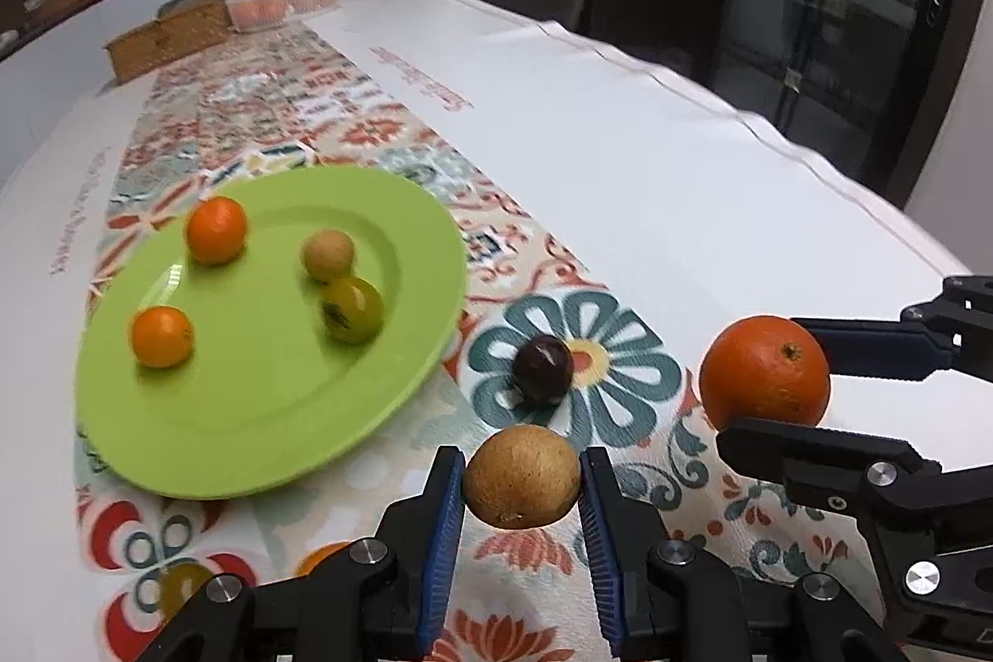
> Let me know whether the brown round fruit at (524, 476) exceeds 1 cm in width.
Yep.
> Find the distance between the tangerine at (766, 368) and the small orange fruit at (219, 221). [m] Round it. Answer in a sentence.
The distance from the tangerine at (766, 368) to the small orange fruit at (219, 221) is 0.27 m.
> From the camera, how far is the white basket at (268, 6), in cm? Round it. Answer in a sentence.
The distance from the camera to the white basket at (268, 6) is 70 cm.
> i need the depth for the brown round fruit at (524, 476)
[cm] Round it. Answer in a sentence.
The brown round fruit at (524, 476) appears at a camera distance of 11 cm.
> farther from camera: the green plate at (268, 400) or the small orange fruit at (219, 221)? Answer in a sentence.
Between the green plate at (268, 400) and the small orange fruit at (219, 221), the object deeper in the scene is the small orange fruit.
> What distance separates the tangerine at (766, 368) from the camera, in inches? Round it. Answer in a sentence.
Relative to the camera, the tangerine at (766, 368) sits at a depth of 5 in.
